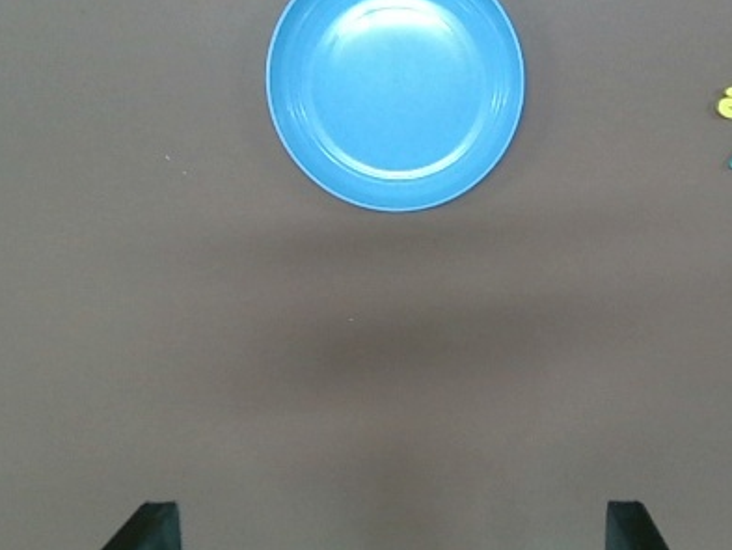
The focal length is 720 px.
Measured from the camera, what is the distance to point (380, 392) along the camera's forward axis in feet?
2.144

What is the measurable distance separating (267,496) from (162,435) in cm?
11.1

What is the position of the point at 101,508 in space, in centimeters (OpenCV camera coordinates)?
(-24.5, 21.7, 71.1)

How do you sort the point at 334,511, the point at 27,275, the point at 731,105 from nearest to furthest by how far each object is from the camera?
the point at 731,105, the point at 27,275, the point at 334,511

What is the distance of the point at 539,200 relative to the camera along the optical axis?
1.940 feet

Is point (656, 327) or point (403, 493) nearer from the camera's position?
point (656, 327)

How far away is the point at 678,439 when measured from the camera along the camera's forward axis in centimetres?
64.7

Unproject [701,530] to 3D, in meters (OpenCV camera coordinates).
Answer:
(0.324, 0.247, 0.675)

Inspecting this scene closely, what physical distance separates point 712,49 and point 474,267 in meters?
0.262

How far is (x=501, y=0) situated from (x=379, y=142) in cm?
14.7

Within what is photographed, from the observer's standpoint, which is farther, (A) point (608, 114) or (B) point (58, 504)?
(B) point (58, 504)

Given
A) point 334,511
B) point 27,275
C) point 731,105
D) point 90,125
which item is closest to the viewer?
point 731,105

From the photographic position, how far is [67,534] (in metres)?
0.722

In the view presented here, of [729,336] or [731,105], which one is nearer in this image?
[731,105]

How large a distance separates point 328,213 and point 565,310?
0.220 meters

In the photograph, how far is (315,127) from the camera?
0.578 m

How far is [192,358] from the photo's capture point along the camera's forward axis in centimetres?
65.7

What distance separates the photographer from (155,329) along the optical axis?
0.651m

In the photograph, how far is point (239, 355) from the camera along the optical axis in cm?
65.3

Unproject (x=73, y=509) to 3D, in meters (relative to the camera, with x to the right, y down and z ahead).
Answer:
(-0.272, 0.219, 0.714)

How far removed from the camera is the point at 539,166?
0.583 m

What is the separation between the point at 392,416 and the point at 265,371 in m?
0.120

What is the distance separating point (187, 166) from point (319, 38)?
15.2 centimetres
